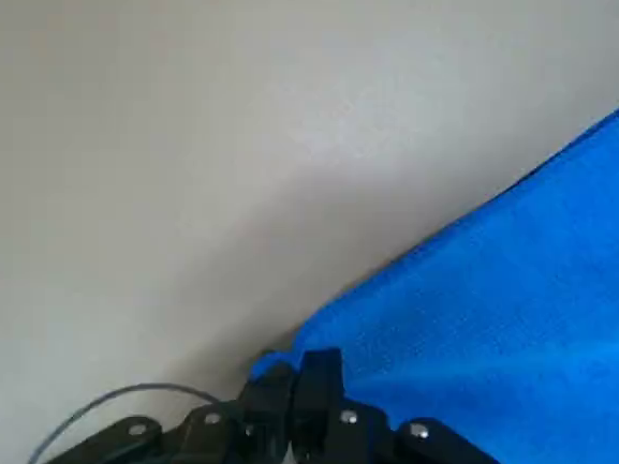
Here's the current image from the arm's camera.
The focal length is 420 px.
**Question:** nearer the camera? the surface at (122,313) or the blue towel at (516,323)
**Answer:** The blue towel at (516,323)

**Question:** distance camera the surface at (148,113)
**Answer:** 22.5 cm

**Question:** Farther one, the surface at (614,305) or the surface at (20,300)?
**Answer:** The surface at (20,300)

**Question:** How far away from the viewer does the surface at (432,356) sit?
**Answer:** 20.5 cm

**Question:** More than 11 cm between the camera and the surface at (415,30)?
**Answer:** Yes

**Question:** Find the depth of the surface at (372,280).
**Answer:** 21.0 cm

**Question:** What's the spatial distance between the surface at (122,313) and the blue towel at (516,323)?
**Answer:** 21.2 cm

